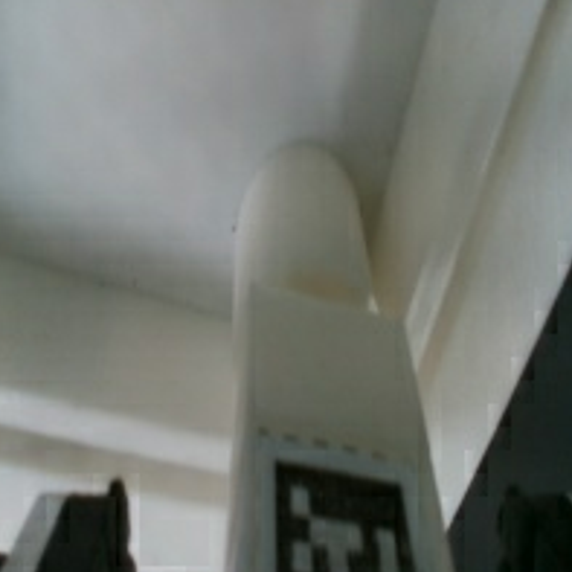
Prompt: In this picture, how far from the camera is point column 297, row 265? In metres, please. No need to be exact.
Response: 0.10 metres

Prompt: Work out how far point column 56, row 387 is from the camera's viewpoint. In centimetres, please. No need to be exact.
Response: 11 centimetres

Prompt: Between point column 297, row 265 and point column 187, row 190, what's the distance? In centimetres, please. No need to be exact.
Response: 4 centimetres

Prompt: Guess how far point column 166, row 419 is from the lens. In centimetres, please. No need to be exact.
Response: 11 centimetres

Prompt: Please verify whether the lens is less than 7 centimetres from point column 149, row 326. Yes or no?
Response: no

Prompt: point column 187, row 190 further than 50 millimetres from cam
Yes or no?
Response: yes

